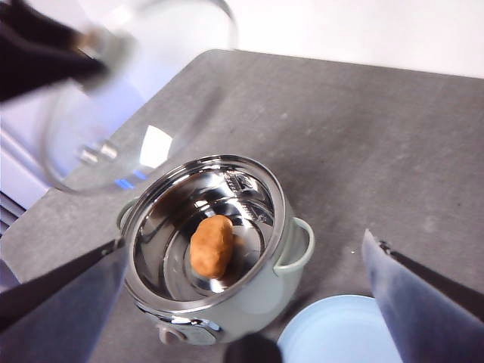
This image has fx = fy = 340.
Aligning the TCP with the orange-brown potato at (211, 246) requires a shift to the left.
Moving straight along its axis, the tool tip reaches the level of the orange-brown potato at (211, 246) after 28 cm.
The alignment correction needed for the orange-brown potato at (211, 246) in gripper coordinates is 5 cm left and 18 cm down.
